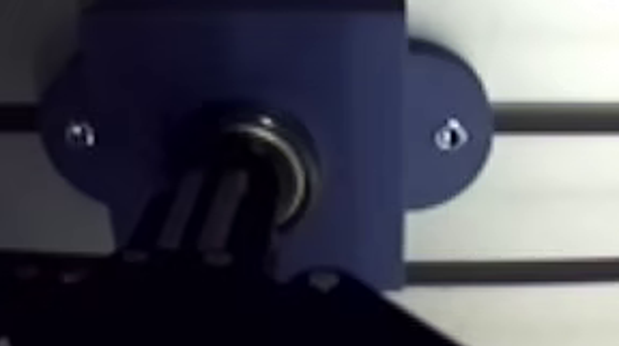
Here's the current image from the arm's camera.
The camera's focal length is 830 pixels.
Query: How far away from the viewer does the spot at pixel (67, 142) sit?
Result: Depth: 214 millimetres.
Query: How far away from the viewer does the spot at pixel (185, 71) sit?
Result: Depth: 188 millimetres.
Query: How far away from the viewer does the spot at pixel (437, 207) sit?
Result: Depth: 226 millimetres.
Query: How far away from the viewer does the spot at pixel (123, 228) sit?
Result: Depth: 208 millimetres.
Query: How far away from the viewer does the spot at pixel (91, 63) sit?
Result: Depth: 189 millimetres.
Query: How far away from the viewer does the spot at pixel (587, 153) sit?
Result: Depth: 214 millimetres.
